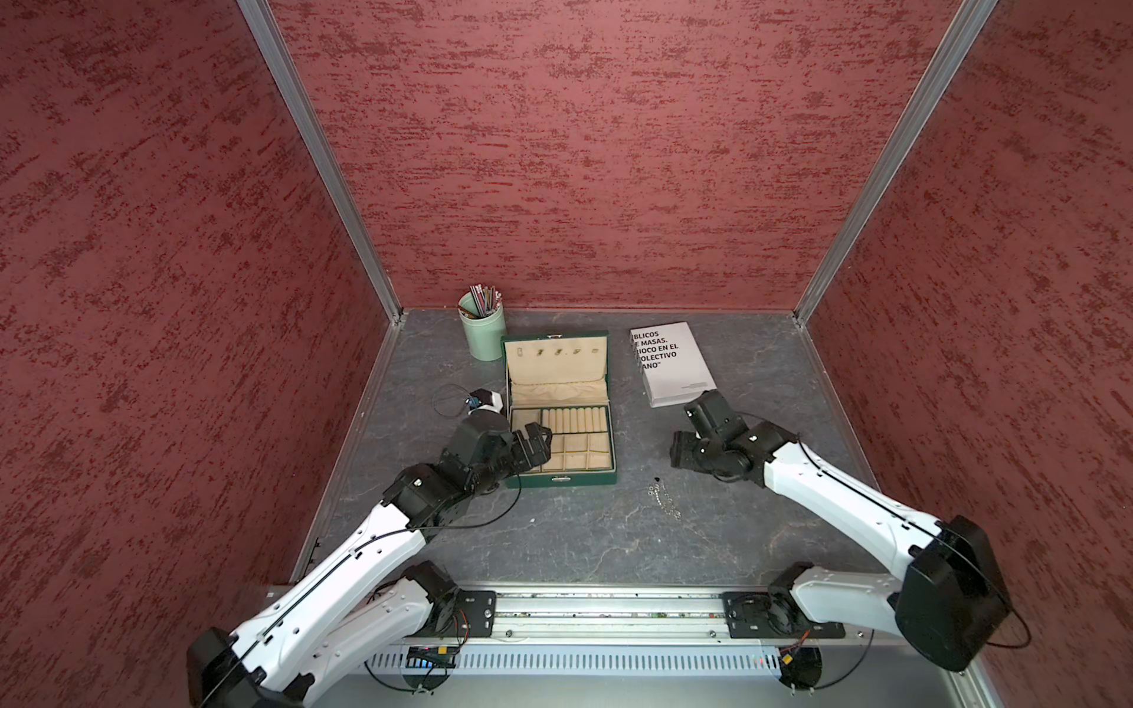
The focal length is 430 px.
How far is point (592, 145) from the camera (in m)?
0.890
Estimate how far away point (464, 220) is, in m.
1.038
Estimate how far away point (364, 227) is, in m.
1.049
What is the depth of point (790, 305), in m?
1.264
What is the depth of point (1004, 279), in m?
0.680
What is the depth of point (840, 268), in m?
1.110
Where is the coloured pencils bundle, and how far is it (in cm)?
(486, 300), 106.1 cm
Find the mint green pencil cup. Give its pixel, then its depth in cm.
(485, 335), 103.5 cm
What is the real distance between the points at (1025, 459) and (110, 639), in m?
1.258
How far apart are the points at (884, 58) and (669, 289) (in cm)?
64.2
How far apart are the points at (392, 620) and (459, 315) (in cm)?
63.5
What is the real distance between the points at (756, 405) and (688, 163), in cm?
58.6
